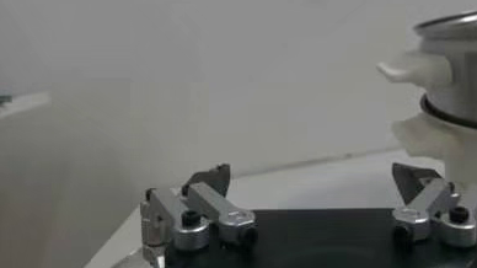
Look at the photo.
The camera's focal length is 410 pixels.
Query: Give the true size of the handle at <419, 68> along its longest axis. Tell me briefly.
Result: The actual length of the handle at <419, 68> is close to 5.7 centimeters.
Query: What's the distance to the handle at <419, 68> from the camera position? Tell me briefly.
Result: The estimated depth of the handle at <419, 68> from the camera is 30.6 centimeters.
